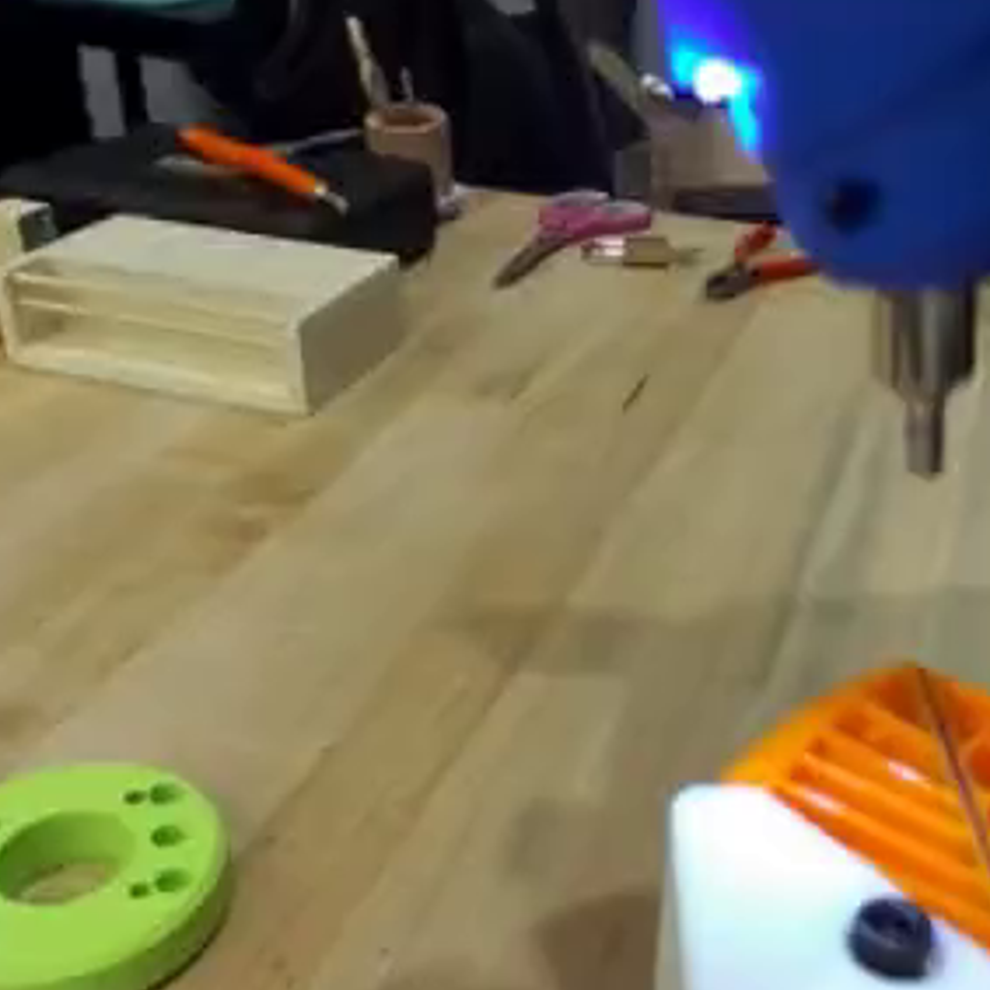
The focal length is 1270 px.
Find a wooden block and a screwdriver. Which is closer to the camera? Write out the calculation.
Wooden block: at (215, 316), depth ≈ 65.0 cm
Screwdriver: at (246, 159), depth ≈ 78.7 cm
Compare the depths: 65.0 < 78.7
Answer: wooden block
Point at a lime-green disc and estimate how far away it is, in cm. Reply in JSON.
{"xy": [57, 890], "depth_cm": 37.1}
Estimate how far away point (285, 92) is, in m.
1.513
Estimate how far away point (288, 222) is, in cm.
74.3
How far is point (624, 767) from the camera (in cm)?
43.2
